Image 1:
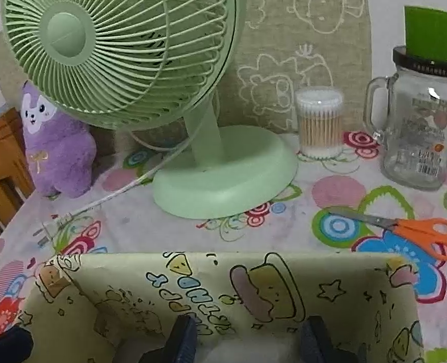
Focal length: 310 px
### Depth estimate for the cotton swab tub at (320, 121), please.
13.3 in.

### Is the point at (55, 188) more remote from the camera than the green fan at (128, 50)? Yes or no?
Yes.

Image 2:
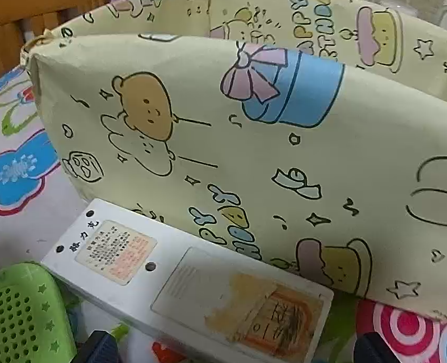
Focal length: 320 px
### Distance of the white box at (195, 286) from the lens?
4.5 in.

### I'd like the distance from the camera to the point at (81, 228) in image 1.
14.0 in.

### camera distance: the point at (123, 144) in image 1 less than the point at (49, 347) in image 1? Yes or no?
No.

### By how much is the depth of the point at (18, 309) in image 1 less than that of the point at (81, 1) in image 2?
9.8 in.

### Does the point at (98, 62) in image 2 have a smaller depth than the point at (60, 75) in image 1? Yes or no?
Yes.

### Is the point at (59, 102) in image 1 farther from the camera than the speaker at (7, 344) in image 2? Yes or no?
Yes.

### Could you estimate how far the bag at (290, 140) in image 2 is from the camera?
3.3 in.

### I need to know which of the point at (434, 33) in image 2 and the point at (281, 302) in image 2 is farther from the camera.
The point at (434, 33) in image 2.

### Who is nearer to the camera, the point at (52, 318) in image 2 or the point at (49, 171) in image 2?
The point at (52, 318) in image 2.

